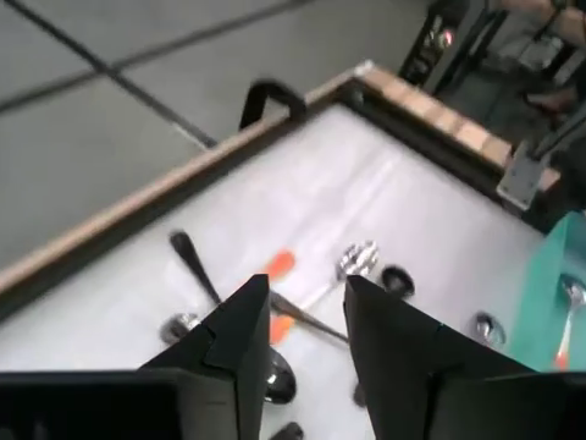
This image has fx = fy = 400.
Is the black-handled spoon at column 282, row 380 sitting left or right of the dark handle at column 182, row 243 in the photo? Right
Retreating from the black-handled spoon at column 282, row 380: gripper down or up in the image? Up
Ignoring horizontal offset, is the black-handled spoon at column 282, row 380 down or up from the dark handle at column 182, row 243 in the frame? Down
